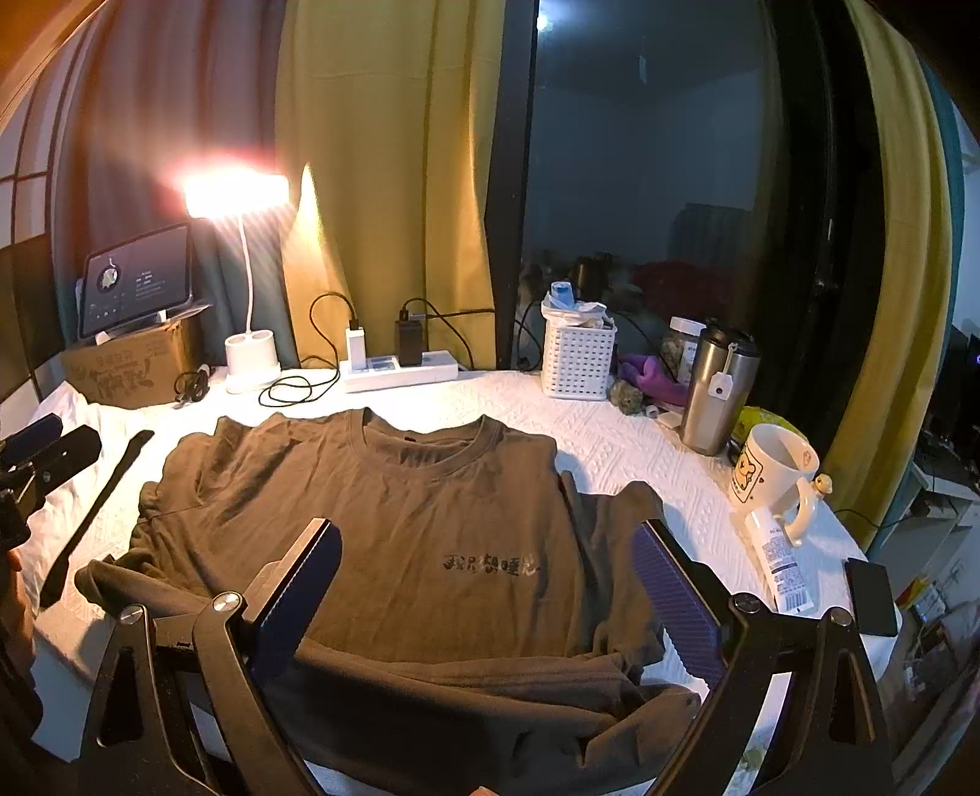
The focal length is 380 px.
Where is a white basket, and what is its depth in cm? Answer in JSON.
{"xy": [576, 352], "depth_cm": 52.6}
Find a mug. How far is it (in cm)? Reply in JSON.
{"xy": [773, 463], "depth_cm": 30.2}
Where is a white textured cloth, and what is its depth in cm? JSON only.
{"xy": [607, 449], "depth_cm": 45.4}
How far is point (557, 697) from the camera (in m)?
0.169
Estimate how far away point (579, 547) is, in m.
0.304
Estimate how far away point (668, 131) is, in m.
0.516
